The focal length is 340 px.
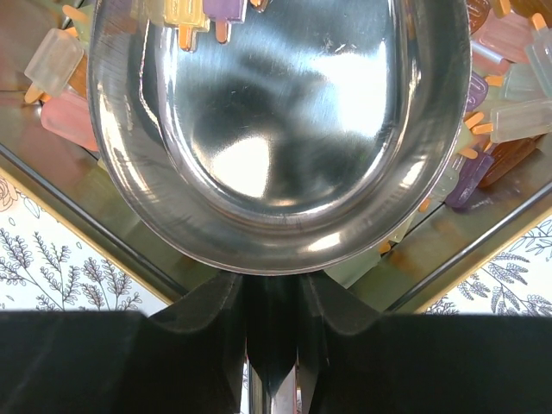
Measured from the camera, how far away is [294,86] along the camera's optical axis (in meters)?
0.10

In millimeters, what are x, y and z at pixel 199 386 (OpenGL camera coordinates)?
(-14, -31, -60)

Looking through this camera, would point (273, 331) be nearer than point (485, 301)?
Yes

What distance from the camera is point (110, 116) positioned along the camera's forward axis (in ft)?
0.33

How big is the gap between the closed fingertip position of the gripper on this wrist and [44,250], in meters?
0.14

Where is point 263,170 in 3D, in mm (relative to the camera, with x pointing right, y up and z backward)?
(-4, 13, -105)

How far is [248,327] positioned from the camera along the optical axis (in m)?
0.11

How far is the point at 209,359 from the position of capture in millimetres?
63

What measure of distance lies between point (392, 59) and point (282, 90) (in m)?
0.04

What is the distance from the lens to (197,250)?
0.10m

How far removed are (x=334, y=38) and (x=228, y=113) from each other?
39 millimetres

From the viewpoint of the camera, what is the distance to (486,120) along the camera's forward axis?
0.461ft

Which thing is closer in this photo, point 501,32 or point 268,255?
point 268,255

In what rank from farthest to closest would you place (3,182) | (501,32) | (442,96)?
(3,182)
(501,32)
(442,96)

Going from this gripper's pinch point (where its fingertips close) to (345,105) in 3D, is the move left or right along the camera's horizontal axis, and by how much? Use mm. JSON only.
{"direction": "right", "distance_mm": 22}

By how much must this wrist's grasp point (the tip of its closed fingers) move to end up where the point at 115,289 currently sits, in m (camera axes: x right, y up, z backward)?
(-0.092, -0.026, -0.046)

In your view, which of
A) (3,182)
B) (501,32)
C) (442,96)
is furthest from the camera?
(3,182)

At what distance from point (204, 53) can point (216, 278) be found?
0.222 feet

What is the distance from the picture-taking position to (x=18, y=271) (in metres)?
0.19

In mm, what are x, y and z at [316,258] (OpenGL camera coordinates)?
(12, -15, -105)

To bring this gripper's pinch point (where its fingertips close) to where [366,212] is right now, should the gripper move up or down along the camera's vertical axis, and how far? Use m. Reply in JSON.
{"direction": "up", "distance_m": 0.019}

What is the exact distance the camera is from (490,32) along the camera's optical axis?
5.32 inches

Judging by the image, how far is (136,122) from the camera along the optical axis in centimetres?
10.2

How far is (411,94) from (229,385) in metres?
0.10

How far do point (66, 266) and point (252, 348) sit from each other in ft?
0.45

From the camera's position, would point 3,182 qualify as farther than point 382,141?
Yes

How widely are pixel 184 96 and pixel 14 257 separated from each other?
0.16 metres
